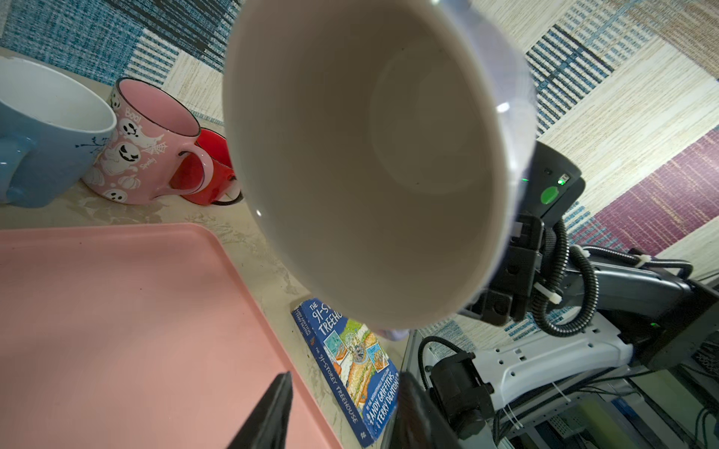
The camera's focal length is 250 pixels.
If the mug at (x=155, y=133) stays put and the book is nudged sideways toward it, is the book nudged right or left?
left
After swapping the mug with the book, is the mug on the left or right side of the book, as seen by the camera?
right
